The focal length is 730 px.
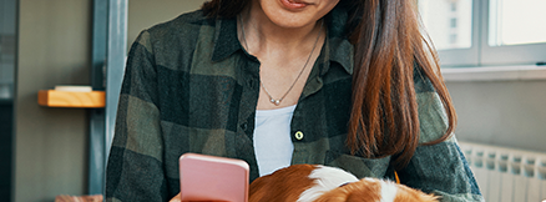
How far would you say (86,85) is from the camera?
2.69 m

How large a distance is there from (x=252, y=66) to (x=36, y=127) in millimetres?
1706

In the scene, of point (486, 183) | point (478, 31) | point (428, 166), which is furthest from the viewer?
point (478, 31)

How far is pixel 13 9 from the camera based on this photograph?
3.94 metres

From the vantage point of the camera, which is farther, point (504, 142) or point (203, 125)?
point (504, 142)

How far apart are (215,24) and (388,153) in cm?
35

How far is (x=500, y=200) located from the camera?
2497mm

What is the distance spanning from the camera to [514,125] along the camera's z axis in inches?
101

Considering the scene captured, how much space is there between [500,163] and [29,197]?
1.66m

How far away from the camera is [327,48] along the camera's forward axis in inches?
45.9

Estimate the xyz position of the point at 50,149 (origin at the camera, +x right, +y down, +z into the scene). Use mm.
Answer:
(-811, 175, 2653)

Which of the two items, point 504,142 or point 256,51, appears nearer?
point 256,51

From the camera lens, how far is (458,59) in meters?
3.25

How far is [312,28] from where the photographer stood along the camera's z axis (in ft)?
3.94

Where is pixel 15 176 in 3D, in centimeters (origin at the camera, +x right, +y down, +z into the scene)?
(-93, 27, 263)

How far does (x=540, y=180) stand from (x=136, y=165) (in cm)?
154

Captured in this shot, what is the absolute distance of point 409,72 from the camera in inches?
42.6

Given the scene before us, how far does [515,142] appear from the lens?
2.56 metres

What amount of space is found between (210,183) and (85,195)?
2.11 m

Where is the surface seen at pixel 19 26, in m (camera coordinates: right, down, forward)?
(-0.90, -0.26, 2.58)

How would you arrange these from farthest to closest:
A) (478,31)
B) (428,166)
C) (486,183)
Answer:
(478,31), (486,183), (428,166)

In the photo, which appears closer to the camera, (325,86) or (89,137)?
(325,86)

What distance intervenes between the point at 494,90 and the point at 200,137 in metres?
1.81
